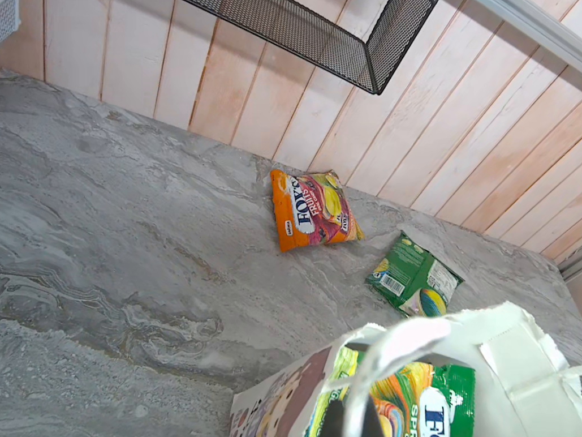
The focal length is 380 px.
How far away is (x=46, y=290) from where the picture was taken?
0.421 m

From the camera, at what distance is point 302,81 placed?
55.9 centimetres

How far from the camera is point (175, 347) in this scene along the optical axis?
1.416ft

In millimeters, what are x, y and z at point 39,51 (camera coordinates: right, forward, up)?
(-318, 541, 204)

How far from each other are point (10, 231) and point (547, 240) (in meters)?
0.960

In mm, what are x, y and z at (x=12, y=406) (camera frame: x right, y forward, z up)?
(-225, 361, -144)

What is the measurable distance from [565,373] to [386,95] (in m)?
0.426

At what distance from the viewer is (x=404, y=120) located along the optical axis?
601 millimetres

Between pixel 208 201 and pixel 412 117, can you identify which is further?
pixel 412 117

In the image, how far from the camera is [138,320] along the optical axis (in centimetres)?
43.5

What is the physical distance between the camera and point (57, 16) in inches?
20.03

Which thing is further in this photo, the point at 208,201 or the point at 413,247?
the point at 413,247

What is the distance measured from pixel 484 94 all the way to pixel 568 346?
0.503 m

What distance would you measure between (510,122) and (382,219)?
27.2 centimetres

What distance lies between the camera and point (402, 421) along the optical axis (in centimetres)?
26.6

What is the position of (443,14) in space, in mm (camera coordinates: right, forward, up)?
(209, 481, 260)

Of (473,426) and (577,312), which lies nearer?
(473,426)

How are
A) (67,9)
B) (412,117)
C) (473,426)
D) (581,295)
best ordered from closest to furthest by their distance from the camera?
(473,426) → (67,9) → (412,117) → (581,295)

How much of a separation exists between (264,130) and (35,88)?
0.303m

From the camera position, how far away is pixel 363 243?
628 millimetres

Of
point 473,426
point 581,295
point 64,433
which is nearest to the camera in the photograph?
point 473,426

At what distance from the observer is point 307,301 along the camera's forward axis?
0.524 metres

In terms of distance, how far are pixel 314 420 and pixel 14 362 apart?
0.310 m
